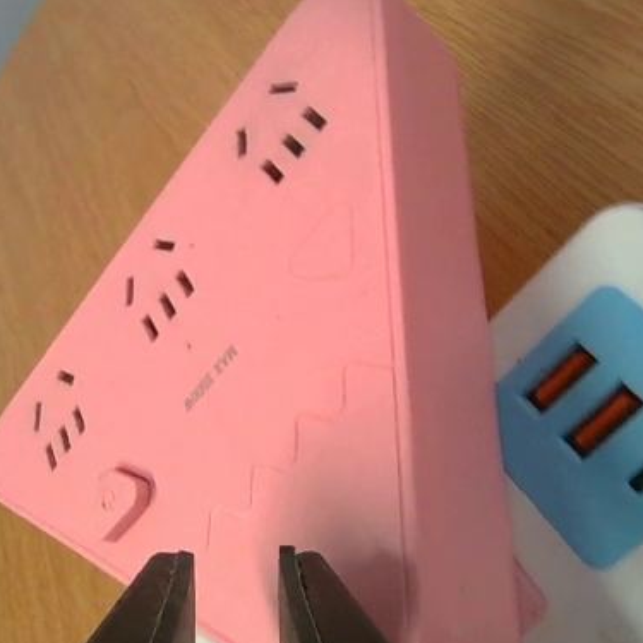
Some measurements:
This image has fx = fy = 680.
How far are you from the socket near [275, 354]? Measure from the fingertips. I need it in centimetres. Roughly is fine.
4 centimetres
